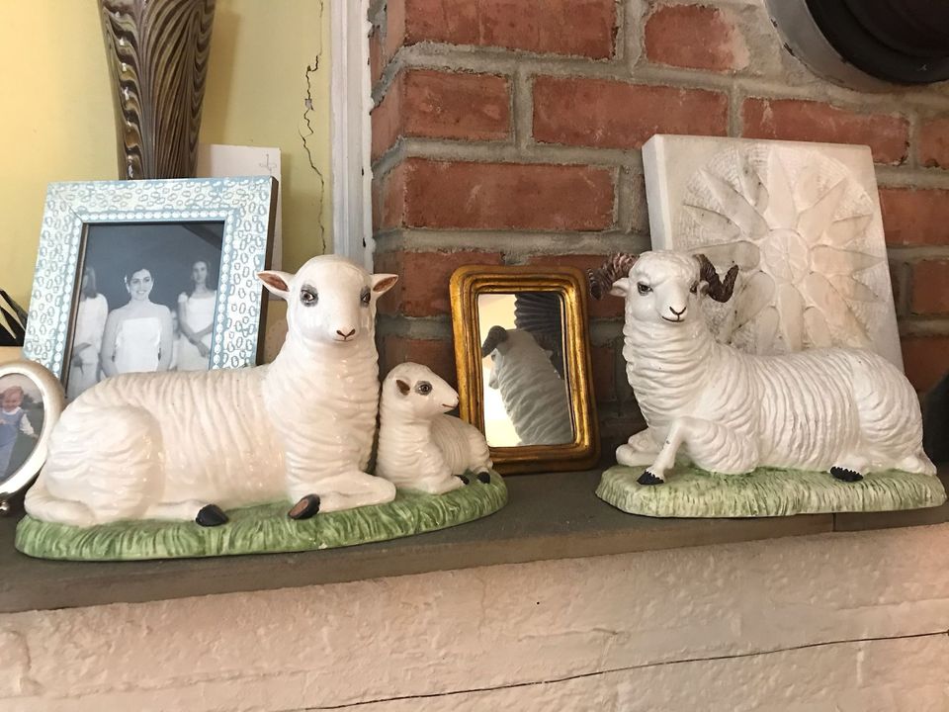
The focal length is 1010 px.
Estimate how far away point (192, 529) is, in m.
0.711
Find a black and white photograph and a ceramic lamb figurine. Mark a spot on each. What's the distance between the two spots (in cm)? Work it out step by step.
Black and white photograph: pixel (144, 301), depth ≈ 86.9 cm
Ceramic lamb figurine: pixel (233, 422), depth ≈ 73.9 cm
Gap across the image ≈ 14.4 cm
Depth gap = 86.9 - 73.9 = 13.0 cm
Straight-line distance = sqrt(gap across the image^2 + depth gap^2) = sqrt(14.4^2 + 13.0^2) = 19.4 cm
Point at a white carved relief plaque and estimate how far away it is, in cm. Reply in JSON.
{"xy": [779, 238], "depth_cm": 97.0}
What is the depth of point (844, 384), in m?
0.829
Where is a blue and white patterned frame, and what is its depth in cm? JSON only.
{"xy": [155, 208], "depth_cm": 86.6}
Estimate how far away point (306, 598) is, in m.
0.773
